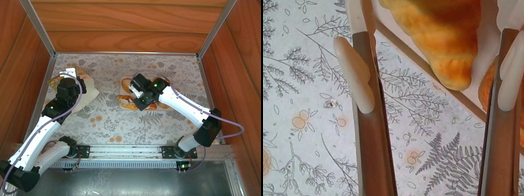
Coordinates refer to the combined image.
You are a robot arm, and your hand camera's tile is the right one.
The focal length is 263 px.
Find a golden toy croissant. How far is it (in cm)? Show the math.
Pixel: (434, 15)
Edges: (393, 17), (478, 26)
Apparent span = √((478 − 393)² + (26 − 17)²) = 85 px
Real span ≈ 6.6 cm
Distance from the camera = focal length × real span ÷ apparent span = 263 × 6.6 ÷ 85 = 20.4 cm
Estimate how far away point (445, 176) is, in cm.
26.6
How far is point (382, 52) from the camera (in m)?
0.242
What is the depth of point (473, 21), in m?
0.201
